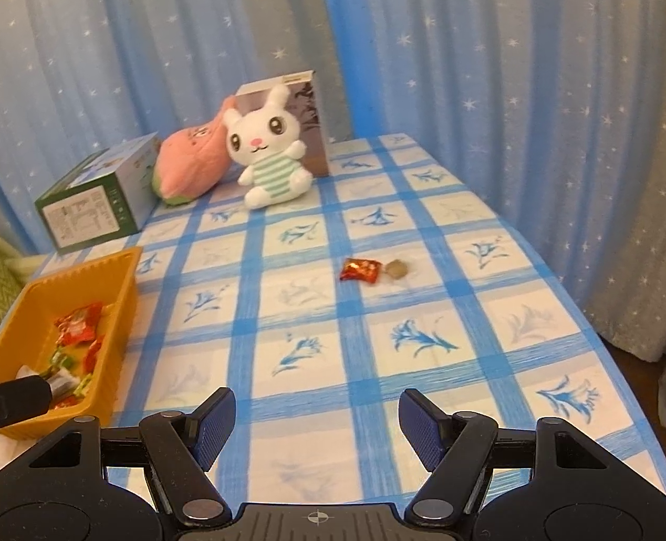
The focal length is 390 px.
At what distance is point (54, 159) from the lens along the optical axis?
101.2 centimetres

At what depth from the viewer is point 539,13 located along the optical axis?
0.600m

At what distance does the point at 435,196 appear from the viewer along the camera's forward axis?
0.586 metres

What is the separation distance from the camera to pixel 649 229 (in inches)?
34.76

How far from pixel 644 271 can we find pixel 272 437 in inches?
48.20

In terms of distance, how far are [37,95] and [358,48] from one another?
0.956m

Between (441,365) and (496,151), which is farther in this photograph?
(496,151)

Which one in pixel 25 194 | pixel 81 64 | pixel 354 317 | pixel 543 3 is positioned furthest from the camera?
pixel 25 194

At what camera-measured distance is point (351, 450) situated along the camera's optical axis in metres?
0.289

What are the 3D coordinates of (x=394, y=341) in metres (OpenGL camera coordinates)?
(0.060, -0.069, -0.376)

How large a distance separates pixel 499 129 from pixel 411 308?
0.600 m

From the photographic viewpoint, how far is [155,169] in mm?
701

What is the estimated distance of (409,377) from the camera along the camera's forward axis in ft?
1.109

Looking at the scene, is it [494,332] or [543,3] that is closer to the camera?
[494,332]

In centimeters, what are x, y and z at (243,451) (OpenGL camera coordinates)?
(-7.4, -15.2, -30.0)

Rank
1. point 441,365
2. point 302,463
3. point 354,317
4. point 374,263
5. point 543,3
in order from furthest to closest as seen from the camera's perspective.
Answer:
point 543,3, point 374,263, point 354,317, point 441,365, point 302,463

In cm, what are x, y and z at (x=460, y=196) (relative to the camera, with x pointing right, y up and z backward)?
(19.6, 11.6, -57.6)

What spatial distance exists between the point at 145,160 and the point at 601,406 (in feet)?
2.759

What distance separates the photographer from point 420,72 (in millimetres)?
770

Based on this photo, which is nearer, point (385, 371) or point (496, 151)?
point (385, 371)

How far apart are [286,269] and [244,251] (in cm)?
8.4

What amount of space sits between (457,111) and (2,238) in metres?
1.644

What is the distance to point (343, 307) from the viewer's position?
427mm
